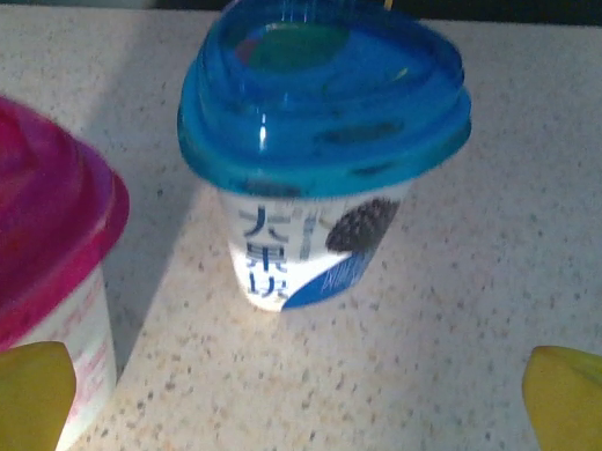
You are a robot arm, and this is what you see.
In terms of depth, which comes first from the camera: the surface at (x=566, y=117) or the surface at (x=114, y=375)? The surface at (x=114, y=375).
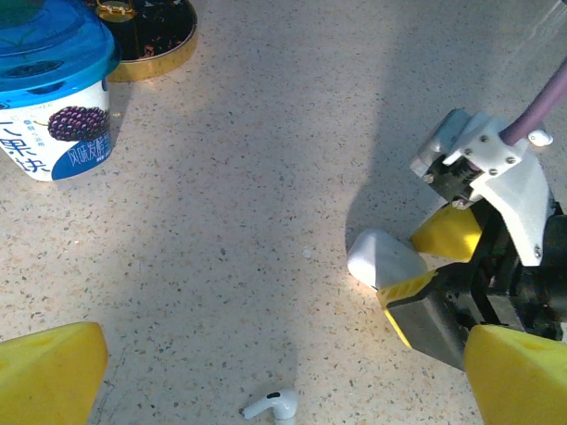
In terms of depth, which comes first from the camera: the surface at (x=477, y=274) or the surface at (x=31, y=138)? The surface at (x=477, y=274).
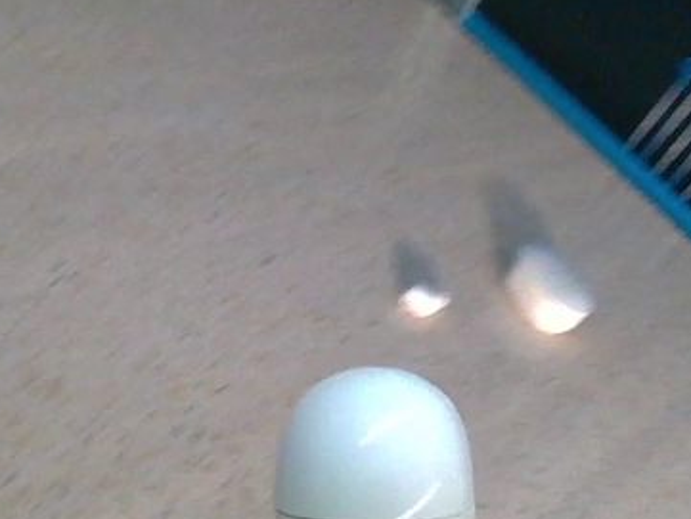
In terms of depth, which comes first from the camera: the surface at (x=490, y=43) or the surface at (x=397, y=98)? The surface at (x=397, y=98).
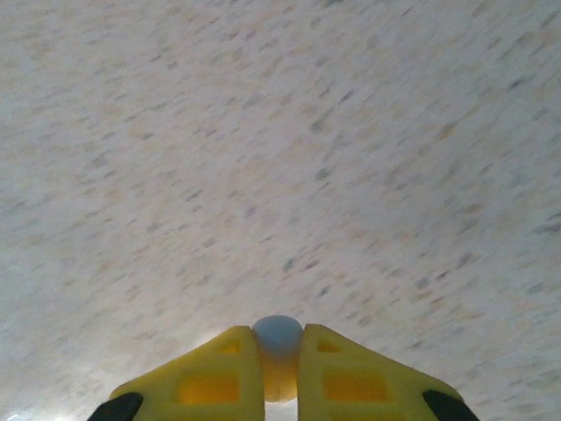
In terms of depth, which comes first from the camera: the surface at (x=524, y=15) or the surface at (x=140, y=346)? The surface at (x=524, y=15).
